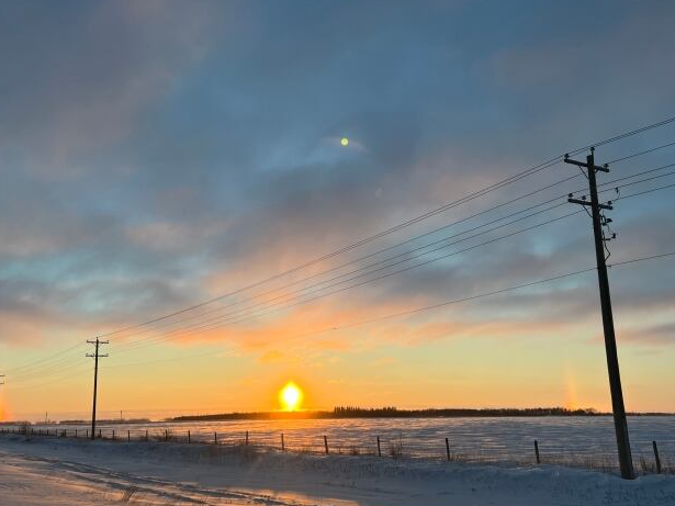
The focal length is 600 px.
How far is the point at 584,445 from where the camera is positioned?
4858 centimetres

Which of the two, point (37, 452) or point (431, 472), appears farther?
point (37, 452)

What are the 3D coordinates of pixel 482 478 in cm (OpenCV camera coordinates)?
(597, 933, 2507)

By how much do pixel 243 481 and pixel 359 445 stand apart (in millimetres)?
25003

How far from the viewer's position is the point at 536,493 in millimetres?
22155

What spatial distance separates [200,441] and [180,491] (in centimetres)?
3489

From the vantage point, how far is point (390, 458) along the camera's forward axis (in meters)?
31.6

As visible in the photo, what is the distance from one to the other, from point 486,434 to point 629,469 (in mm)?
47636

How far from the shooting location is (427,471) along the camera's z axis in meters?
27.4

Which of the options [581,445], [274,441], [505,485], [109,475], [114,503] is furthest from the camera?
[274,441]

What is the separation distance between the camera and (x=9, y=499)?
1771cm

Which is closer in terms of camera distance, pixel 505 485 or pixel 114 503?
pixel 114 503

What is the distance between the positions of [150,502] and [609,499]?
15.2m

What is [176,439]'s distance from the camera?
61.3 metres

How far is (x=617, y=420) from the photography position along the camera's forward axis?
23.7 metres

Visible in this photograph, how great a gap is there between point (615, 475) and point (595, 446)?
87.1 ft

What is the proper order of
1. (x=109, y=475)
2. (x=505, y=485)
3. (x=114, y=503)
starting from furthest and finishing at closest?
(x=109, y=475), (x=505, y=485), (x=114, y=503)

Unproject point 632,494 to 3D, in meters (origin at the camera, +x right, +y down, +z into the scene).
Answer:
(9.87, 8.11, 20.52)

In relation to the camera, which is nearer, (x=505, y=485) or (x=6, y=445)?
(x=505, y=485)

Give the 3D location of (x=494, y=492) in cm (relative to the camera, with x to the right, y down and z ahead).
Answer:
(597, 916, 2316)

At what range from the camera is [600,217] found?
84.6 feet

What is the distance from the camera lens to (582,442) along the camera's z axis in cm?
5144

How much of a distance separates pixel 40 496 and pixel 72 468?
680 inches
